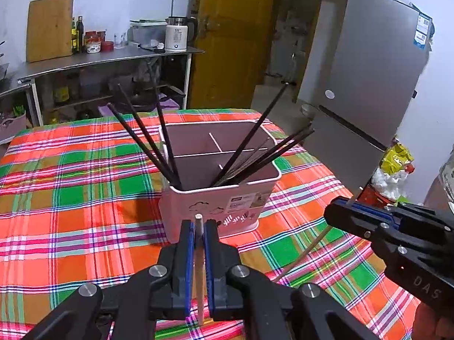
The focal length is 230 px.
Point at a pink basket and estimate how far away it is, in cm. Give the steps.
Position in the image: (203, 146)
Endpoints: (216, 121), (222, 237)
Apparent size = √((222 - 216)² + (237 - 121)²) = 116 px
True size ≈ 16.8 cm
Depth = focal length × true size / apparent size = 230 × 16.8 / 116 = 33.3 cm
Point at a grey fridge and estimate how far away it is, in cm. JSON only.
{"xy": [380, 56], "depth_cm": 75.6}
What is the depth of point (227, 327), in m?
0.22
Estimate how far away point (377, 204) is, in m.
1.09
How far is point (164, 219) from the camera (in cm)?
32.5
